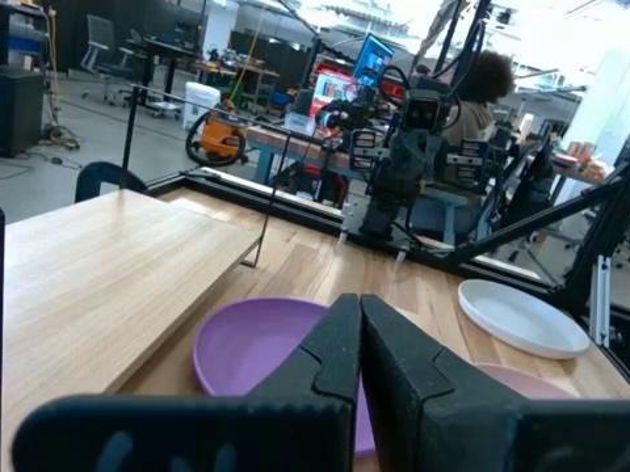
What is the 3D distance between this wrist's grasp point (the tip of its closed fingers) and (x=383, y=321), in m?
0.024

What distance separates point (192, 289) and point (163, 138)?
4.664 m

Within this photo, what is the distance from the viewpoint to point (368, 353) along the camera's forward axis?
85 mm

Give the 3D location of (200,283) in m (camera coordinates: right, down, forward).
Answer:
(-0.108, 0.045, 0.403)

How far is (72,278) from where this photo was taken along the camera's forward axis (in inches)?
13.91

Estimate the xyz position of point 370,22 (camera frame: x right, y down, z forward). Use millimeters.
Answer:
(604, -2300, 4566)

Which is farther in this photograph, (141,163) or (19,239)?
(141,163)

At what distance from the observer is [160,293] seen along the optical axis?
1.218ft

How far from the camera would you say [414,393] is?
61 millimetres

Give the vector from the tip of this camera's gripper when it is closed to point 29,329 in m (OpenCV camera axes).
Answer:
(-0.204, 0.043, 0.177)

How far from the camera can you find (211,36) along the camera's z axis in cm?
472.8

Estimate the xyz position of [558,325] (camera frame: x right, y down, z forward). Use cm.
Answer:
(37.6, 13.9, 64.3)

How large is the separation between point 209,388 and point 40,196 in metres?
2.813

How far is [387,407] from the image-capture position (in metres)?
0.075

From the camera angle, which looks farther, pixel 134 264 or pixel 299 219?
pixel 299 219

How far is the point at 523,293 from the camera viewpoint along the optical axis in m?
0.695

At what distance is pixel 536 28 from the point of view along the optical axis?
4334mm

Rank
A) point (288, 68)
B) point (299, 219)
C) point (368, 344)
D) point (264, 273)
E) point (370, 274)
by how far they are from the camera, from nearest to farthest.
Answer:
1. point (368, 344)
2. point (264, 273)
3. point (370, 274)
4. point (299, 219)
5. point (288, 68)

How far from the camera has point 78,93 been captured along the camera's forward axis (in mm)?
5198

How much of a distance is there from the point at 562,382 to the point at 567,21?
16.075ft

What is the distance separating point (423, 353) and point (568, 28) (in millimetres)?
5273

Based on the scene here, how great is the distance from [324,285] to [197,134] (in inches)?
163.46

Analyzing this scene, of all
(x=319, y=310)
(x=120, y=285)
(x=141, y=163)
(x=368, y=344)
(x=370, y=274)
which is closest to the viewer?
(x=368, y=344)

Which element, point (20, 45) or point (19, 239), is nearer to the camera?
point (19, 239)

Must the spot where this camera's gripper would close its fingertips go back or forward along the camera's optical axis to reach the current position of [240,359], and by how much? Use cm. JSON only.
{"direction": "forward", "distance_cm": 26.5}

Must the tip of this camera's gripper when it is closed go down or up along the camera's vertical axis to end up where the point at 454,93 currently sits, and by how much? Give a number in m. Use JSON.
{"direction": "up", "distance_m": 0.224}

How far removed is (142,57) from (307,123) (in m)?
3.796
